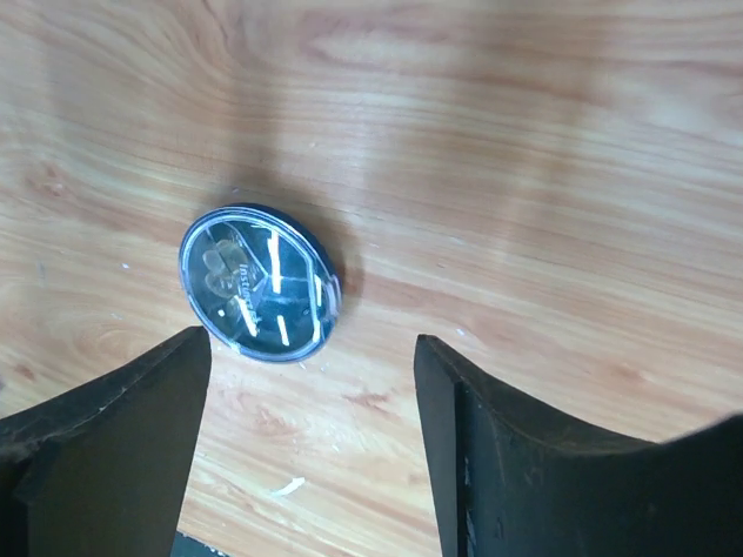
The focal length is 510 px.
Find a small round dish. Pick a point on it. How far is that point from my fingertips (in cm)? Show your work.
Where the fingertips would meet: at (309, 340), depth ≈ 14.9 cm
Small round dish: at (256, 269), depth ≈ 21.2 cm
Forward = object depth − fingertip depth = 21.2 − 14.9 = 6.3 cm
Right of the fingertips ≈ -2.5 cm
Down from the fingertips ≈ -2.2 cm
Distance = √(forward² + right² + down²) = √(6.3² + (-2.5)² + (-2.2)²) = 7.1 cm
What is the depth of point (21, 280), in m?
0.31
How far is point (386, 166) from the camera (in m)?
0.18
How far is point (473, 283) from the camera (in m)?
0.20
